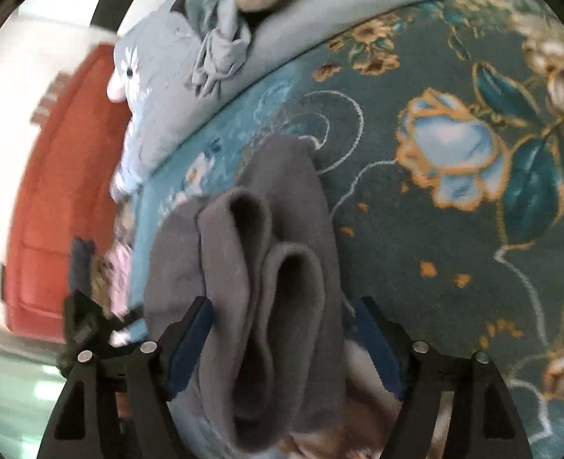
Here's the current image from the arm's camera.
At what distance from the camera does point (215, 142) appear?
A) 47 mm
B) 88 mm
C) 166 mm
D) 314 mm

D) 314 mm

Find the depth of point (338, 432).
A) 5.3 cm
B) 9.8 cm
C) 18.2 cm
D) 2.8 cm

B) 9.8 cm

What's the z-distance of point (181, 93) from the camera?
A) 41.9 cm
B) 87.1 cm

A) 41.9 cm

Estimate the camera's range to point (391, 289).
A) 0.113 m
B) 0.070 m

A) 0.113 m

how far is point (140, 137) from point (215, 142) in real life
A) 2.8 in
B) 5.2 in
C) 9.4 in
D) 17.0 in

D) 17.0 in

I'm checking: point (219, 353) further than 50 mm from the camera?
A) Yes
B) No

A) Yes

